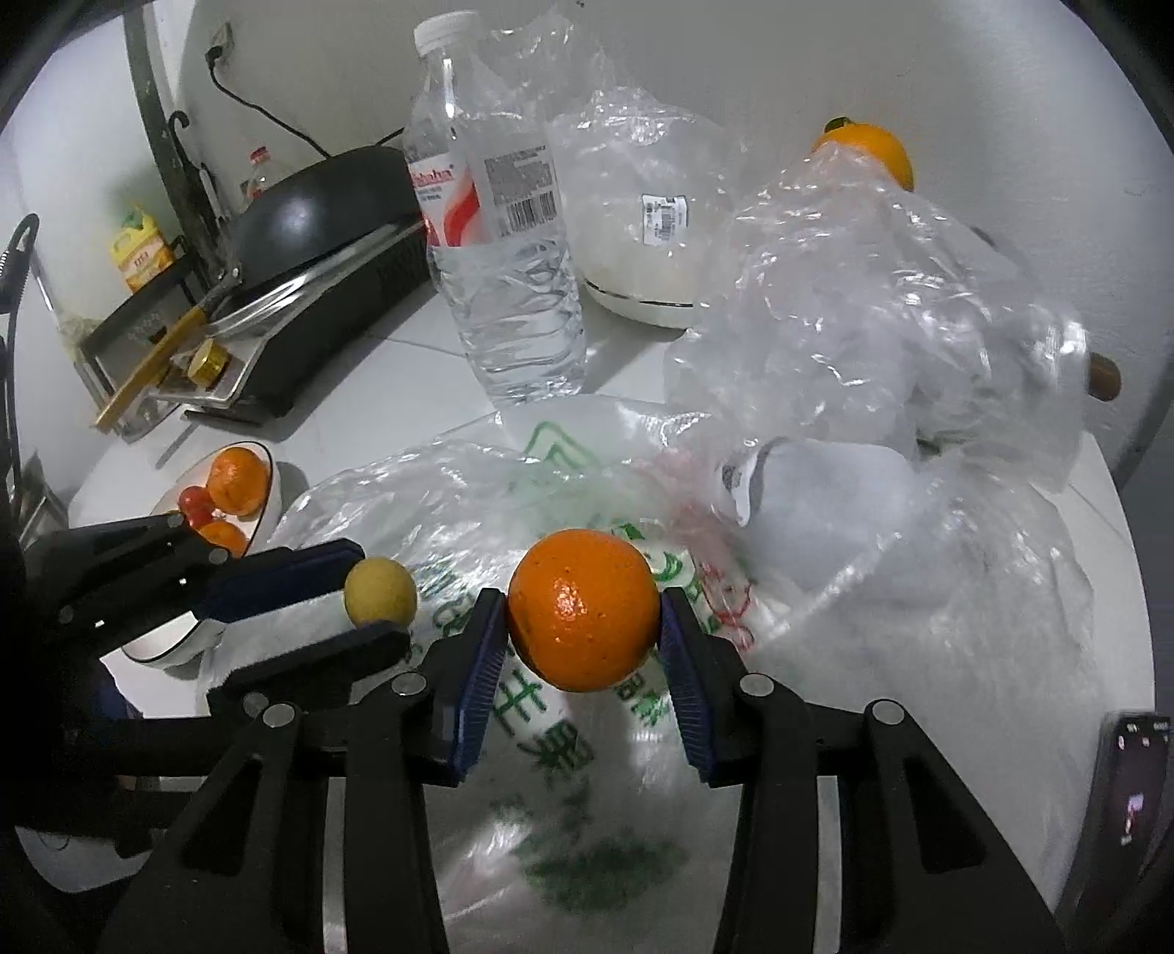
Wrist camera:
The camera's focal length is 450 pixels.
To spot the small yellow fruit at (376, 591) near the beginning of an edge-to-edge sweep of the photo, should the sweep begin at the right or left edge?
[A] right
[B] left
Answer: B
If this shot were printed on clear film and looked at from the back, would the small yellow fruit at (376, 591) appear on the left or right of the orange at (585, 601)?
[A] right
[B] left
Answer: A
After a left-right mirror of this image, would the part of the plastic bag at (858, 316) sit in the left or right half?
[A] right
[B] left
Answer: B
